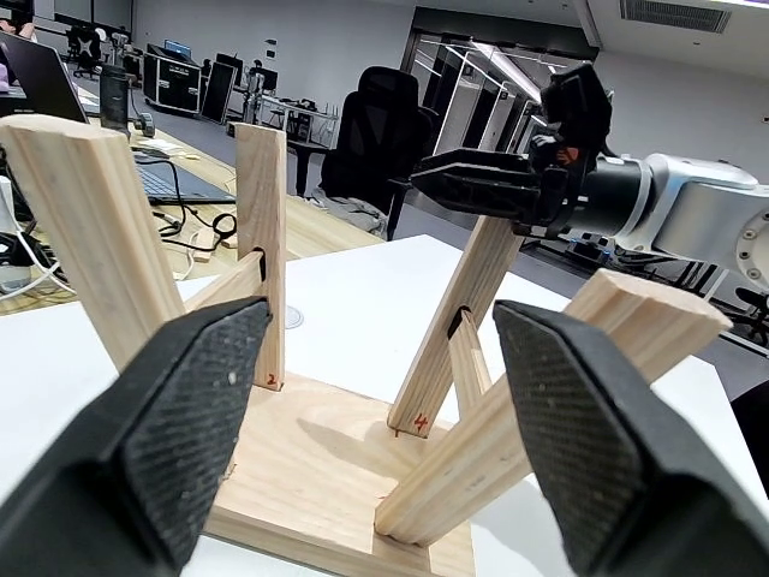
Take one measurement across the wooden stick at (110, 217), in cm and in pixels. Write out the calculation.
True span ≈ 3.1 cm
Edges: (55, 247), (146, 199)
Span in pixels = sqrt((146 - 55)^2 + (247 - 199)^2) = 103 px
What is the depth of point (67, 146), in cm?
9.4
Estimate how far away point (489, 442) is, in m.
0.155
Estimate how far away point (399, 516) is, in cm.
21.3
